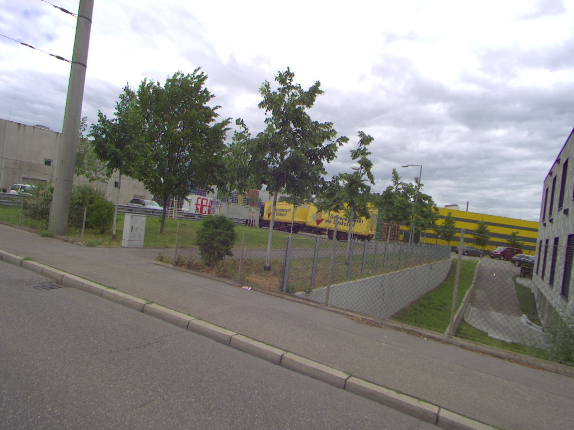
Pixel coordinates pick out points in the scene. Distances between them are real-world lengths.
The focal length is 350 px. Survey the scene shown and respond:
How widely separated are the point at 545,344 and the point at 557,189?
28.1 feet

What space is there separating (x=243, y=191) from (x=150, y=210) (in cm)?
1603

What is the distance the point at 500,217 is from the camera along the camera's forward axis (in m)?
67.6

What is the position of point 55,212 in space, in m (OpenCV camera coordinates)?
(-8.39, -0.09, 12.69)

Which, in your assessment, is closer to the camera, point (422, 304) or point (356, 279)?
point (356, 279)

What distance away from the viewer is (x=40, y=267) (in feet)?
22.5

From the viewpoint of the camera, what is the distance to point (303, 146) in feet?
28.2

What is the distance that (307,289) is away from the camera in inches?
293

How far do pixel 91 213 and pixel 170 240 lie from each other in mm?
3324

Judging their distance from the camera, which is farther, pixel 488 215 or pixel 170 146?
pixel 488 215

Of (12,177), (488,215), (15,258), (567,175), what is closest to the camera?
(15,258)

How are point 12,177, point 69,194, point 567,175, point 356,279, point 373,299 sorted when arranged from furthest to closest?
point 12,177 → point 567,175 → point 69,194 → point 373,299 → point 356,279

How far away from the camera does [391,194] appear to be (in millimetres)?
20564

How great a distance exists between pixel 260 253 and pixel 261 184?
23.5ft

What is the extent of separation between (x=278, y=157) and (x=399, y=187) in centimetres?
1212

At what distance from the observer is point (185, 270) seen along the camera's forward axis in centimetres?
811

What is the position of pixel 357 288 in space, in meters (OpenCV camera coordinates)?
(2.05, 2.07, 10.24)

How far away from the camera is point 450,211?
212 feet

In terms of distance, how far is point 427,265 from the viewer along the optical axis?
20699 millimetres

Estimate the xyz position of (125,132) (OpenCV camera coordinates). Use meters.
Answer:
(-5.69, -2.80, 12.45)

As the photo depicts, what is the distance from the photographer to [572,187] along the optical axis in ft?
51.4

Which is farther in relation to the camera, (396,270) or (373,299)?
(396,270)

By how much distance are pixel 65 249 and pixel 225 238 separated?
4.33 metres
